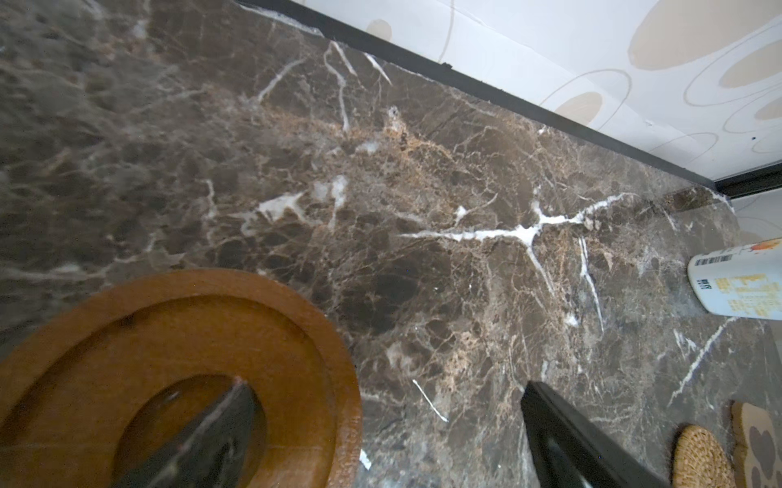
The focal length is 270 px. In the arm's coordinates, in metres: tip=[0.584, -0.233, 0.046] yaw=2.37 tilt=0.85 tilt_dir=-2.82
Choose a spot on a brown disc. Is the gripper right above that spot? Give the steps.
Brown disc: pixel (110, 378)
Where the gripper would land: (367, 393)
Error right in the picture ≈ -0.079 m
Error up in the picture ≈ 0.011 m
Picture right, in the arm's axes = (cos(yaw), sin(yaw)) = (cos(2.37), sin(2.37)) = (-0.717, 0.697)
Picture up, in the arm's axes = (-sin(yaw), cos(yaw)) = (-0.697, -0.717)
Move = error right · picture right + error up · picture up = -0.079 · (-0.717, 0.697) + 0.011 · (-0.697, -0.717) = (0.049, -0.063) m
Target = tip + move = (0.584, -0.233) + (0.049, -0.063) = (0.633, -0.296) m
Distance to move = √(0.049² + (-0.063)²) = 0.080 m
Lined up (within 0.02 m)? 0.080 ≥ 0.02, so no
